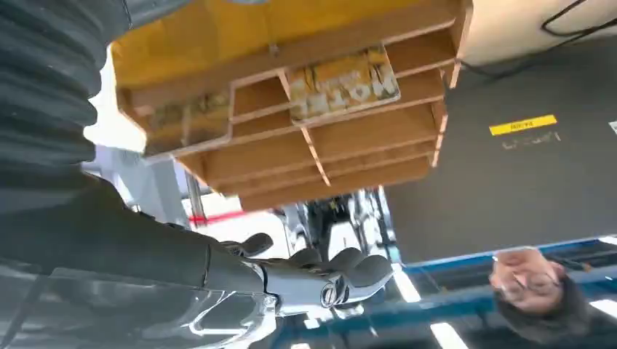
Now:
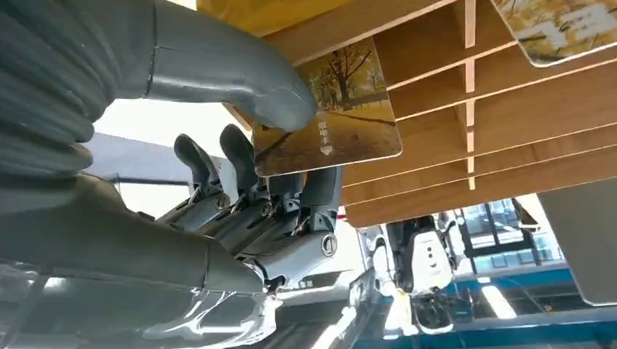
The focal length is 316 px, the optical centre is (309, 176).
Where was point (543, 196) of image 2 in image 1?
[387, 192]
